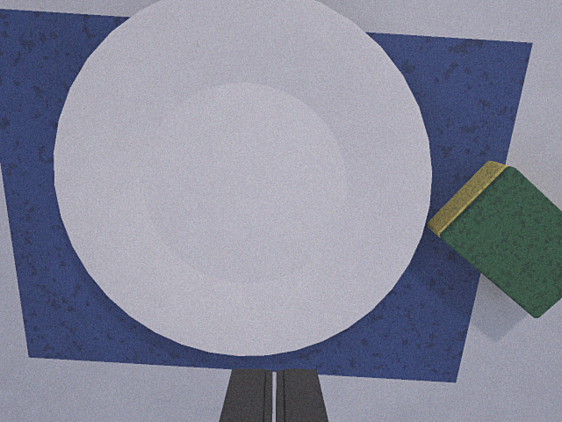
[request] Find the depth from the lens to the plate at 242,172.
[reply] Roughly 257mm.
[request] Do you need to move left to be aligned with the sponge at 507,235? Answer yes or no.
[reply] No.
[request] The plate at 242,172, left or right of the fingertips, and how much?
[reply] 23mm to the left.
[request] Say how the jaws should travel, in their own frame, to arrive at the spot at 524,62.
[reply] 158mm to the right / 94mm up / 181mm forward.
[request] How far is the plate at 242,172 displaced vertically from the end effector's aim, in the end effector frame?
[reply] 24mm up.
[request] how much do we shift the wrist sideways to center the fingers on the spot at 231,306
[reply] 34mm to the left.
